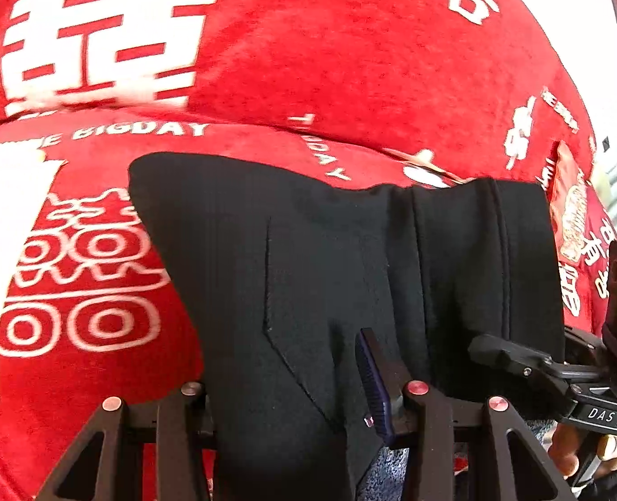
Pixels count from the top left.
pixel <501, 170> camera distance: 0.57 metres
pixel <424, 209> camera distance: 0.18 metres
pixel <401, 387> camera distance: 0.08 metres
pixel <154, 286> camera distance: 0.21 metres
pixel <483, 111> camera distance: 0.43 metres
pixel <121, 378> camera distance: 0.16 metres
